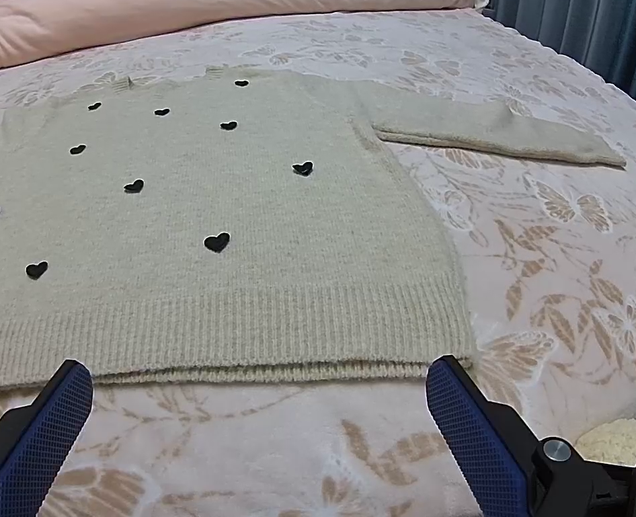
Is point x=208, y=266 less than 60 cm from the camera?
Yes.
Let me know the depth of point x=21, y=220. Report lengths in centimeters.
About 32.6 cm.
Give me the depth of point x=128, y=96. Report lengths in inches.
I'd say 21.4 in.
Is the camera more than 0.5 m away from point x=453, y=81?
Yes.
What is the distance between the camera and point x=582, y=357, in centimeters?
Around 26.3 cm.
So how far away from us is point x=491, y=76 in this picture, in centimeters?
Looks like 73.3 cm.
